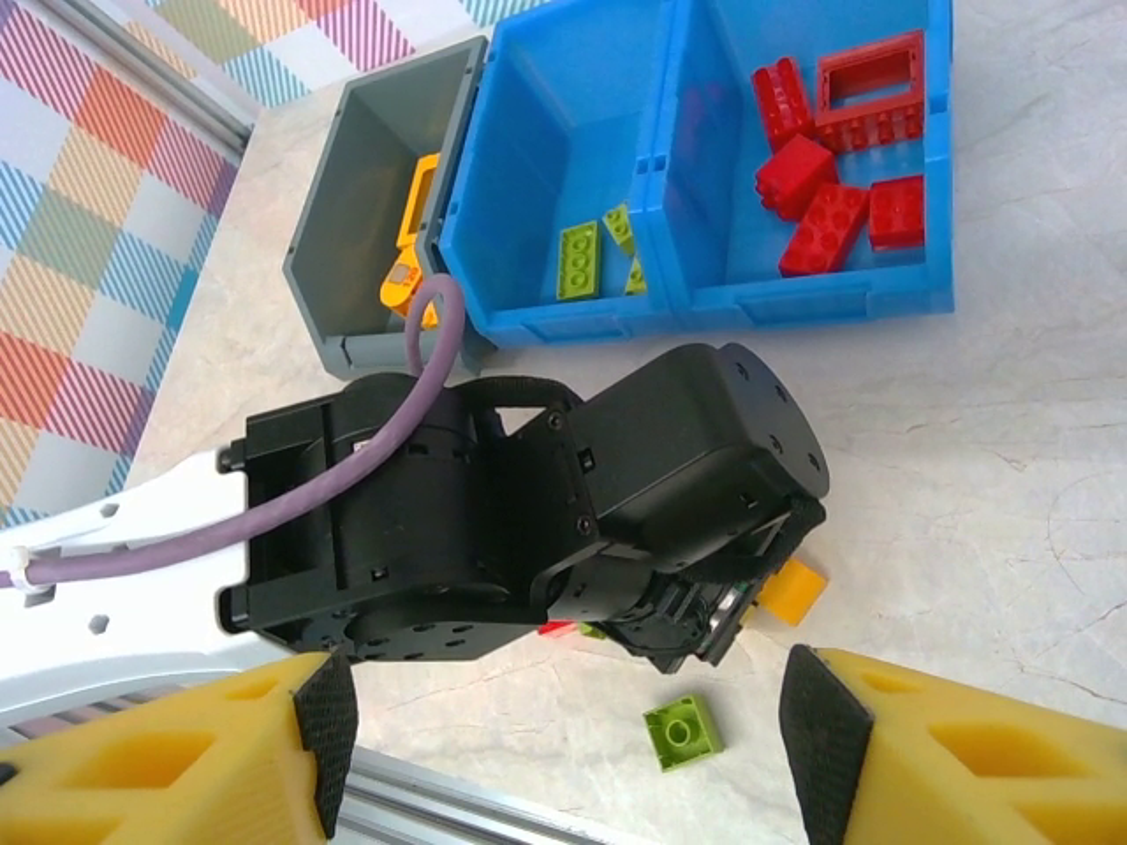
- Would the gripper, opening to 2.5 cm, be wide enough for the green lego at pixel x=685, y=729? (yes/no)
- no
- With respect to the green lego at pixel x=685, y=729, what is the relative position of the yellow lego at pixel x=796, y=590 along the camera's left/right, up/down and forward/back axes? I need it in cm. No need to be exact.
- 6 cm to the right / 8 cm up / 0 cm back
